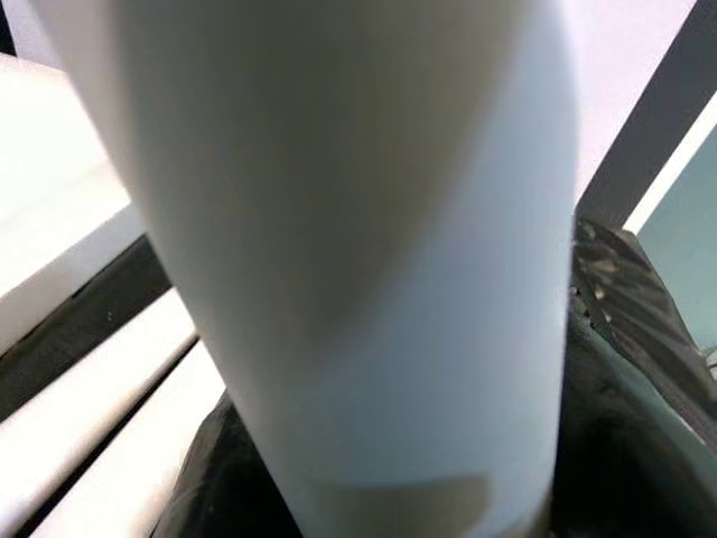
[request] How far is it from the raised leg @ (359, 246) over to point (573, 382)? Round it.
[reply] Approx. 4 cm
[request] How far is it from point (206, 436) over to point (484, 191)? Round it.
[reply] Approx. 5 cm
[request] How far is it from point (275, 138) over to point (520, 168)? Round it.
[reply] Approx. 3 cm
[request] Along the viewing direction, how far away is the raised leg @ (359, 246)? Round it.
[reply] Approx. 5 cm
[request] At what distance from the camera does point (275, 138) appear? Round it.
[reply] Approx. 4 cm
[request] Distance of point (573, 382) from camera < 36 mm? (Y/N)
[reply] N
